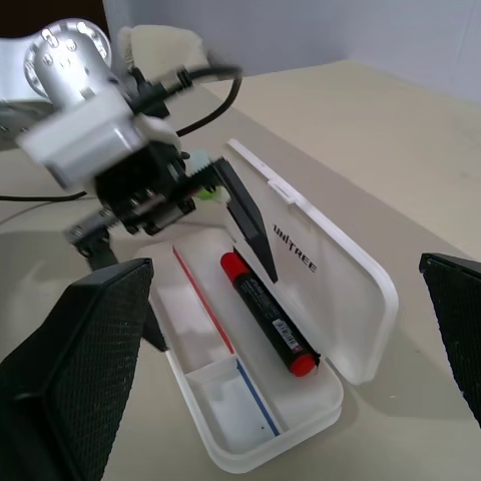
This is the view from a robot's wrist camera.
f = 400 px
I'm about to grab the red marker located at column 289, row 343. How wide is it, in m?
0.019 meters.
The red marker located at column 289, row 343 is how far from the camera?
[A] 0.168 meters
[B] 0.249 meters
[B]
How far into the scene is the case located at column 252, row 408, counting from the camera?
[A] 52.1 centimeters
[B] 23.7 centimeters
[B]
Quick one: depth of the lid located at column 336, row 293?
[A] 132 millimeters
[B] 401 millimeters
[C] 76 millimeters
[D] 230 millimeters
[D]
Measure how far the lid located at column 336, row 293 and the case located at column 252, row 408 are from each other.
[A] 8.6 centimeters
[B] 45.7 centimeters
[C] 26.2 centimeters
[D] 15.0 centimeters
[A]
